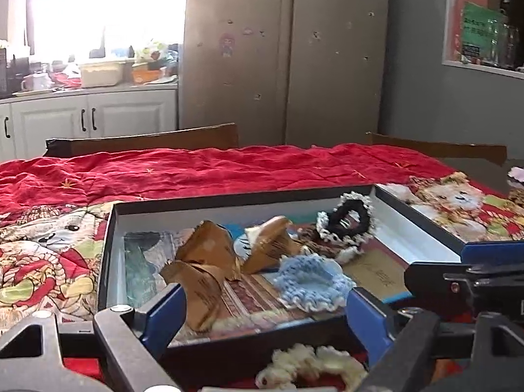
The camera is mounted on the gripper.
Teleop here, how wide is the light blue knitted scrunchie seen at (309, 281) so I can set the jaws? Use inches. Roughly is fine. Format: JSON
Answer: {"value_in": 3}
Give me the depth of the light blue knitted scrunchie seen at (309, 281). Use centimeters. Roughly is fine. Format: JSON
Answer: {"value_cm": 29}
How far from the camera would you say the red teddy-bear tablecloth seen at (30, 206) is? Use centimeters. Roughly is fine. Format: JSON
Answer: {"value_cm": 42}
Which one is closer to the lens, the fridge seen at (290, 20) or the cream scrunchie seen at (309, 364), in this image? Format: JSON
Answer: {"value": "cream scrunchie"}
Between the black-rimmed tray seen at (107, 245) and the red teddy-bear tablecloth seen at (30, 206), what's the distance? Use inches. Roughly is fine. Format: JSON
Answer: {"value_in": 9}
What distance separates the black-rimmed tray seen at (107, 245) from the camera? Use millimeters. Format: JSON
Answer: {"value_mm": 292}
